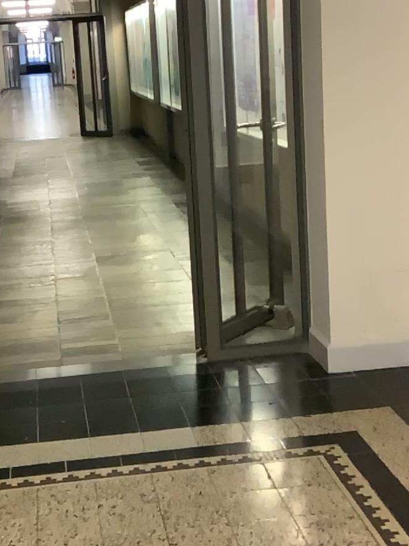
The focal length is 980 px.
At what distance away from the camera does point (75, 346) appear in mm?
4897

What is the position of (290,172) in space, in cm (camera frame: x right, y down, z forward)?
(43, -50, 488)

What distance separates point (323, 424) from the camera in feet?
12.7

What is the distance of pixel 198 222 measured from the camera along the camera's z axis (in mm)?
4529

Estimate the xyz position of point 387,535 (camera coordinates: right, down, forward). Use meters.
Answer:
(0.54, 0.78, 3.02)

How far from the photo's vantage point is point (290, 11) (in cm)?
449

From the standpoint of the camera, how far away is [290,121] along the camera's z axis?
4742 millimetres

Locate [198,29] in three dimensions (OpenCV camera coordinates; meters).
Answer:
(-0.02, -1.12, 4.45)

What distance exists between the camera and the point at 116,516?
3.20 metres

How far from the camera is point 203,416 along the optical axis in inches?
159

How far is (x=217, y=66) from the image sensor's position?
4.49 m

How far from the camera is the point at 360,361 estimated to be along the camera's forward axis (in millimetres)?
4510
